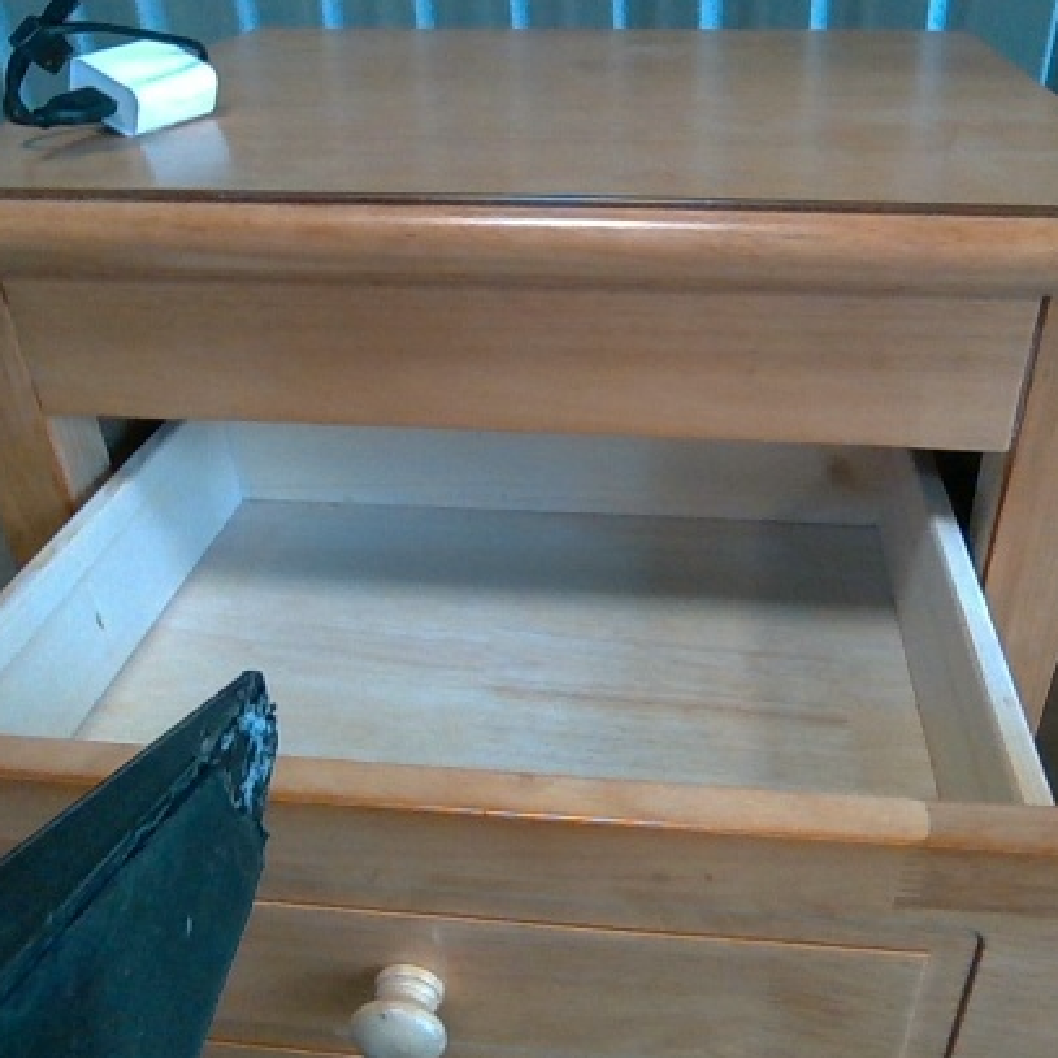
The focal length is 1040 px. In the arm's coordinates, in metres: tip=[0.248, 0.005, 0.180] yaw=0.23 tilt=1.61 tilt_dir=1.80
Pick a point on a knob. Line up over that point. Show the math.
Knob: at (396, 1020)
Spot straight below the gripper: below the picture
Error right in the picture ≈ -0.064 m
Error up in the picture ≈ 0.088 m
Picture right, in the arm's axes = (cos(yaw), sin(yaw)) = (cos(0.23), sin(0.23)) = (0.974, 0.228)
Picture up, in the arm's axes = (-sin(yaw), cos(yaw)) = (-0.228, 0.974)
Move = error right · picture right + error up · picture up = -0.064 · (0.974, 0.228) + 0.088 · (-0.228, 0.974) = (-0.082, 0.071) m
Target = tip + move = (0.248, 0.005) + (-0.082, 0.071) = (0.166, 0.076) m
Distance to move = √((-0.082)² + 0.071²) = 0.108 m
Lined up to begin with (within 0.02 m)? 0.108 ≥ 0.02, so no
